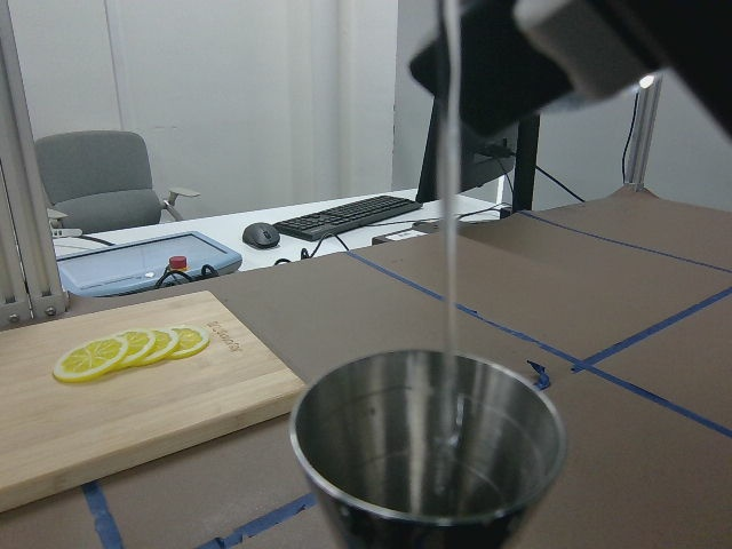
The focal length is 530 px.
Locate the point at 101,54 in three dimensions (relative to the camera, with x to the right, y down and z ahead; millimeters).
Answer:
(-1084, -912, 2165)

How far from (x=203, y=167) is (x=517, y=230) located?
78.31 inches

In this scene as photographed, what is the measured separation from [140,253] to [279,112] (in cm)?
188.1

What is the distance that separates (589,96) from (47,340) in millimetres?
519

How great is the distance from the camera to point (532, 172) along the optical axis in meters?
1.089

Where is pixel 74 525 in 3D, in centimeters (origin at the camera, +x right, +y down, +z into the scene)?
(-16.9, 14.4, 30.6)

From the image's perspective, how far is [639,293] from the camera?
0.656m

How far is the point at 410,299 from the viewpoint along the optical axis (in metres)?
0.629

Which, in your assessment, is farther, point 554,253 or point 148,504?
point 554,253

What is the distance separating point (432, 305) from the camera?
2.008 ft

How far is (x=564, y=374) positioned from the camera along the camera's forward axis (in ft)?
1.552

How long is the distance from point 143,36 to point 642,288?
2273mm

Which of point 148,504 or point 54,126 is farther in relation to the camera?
point 54,126

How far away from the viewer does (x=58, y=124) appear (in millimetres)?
2145

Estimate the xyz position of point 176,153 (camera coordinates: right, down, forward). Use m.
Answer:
(-0.878, -0.572, 2.459)

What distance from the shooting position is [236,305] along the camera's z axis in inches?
23.72

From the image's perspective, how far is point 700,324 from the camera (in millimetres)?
577

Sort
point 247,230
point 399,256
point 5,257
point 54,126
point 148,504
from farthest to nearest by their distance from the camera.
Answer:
point 54,126 → point 247,230 → point 399,256 → point 5,257 → point 148,504

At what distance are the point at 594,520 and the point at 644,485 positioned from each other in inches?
2.13

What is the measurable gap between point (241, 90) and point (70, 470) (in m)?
2.481

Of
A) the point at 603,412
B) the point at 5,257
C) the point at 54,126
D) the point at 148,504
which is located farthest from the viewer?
the point at 54,126

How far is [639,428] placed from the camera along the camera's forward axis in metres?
0.402

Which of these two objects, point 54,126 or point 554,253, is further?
point 54,126
